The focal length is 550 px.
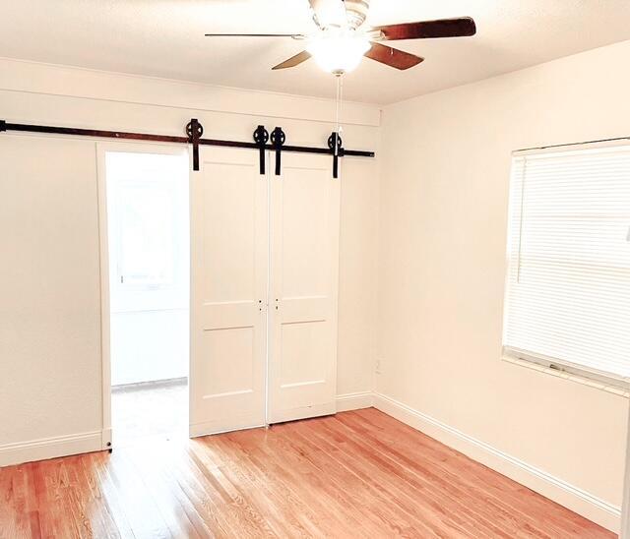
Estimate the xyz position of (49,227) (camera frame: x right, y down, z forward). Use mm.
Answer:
(-1689, -266, 3506)

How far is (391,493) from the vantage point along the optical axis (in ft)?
10.7

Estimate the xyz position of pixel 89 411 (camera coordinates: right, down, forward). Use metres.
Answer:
(-1.52, 0.96, 3.71)

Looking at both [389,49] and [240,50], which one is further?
[240,50]

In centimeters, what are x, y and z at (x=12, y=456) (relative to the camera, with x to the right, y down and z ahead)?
(-192, 119, 349)

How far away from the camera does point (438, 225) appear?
4012 millimetres

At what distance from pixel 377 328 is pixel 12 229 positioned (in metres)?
2.84

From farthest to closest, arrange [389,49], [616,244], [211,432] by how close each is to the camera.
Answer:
[211,432] > [616,244] > [389,49]

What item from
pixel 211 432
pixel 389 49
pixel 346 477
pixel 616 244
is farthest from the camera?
pixel 211 432

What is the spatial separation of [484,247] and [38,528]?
3.02m

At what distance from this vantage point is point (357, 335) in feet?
15.3

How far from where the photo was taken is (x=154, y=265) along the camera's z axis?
538 centimetres

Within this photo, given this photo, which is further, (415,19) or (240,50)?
(240,50)

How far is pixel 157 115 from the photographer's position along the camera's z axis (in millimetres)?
3766

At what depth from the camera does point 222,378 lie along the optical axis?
411 cm

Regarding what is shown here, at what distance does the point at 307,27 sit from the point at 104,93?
163cm

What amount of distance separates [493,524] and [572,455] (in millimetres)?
607

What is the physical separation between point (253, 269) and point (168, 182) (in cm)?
178

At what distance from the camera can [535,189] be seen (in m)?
3.25

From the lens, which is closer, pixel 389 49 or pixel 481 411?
pixel 389 49

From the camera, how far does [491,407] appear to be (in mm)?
3600

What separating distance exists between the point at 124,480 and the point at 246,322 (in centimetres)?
136

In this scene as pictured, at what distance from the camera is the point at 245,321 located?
4156 millimetres
